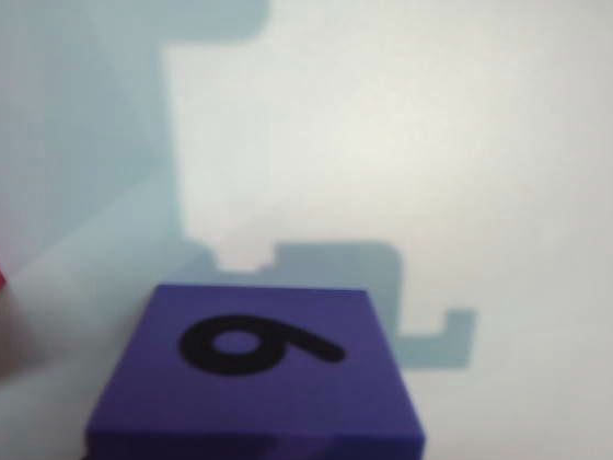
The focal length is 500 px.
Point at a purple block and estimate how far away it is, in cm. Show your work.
Location: (254, 404)
Endpoints: (97, 405), (412, 405)
Span in the image = 412 - 97 = 315 px
Physical span ~ 4.7 cm
Depth = focal length * physical span / span in the image = 500 * 4.7 / 315 = 7.5 cm
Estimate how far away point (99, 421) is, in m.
0.069
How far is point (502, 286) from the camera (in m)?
0.124
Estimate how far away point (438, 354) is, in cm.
13.2
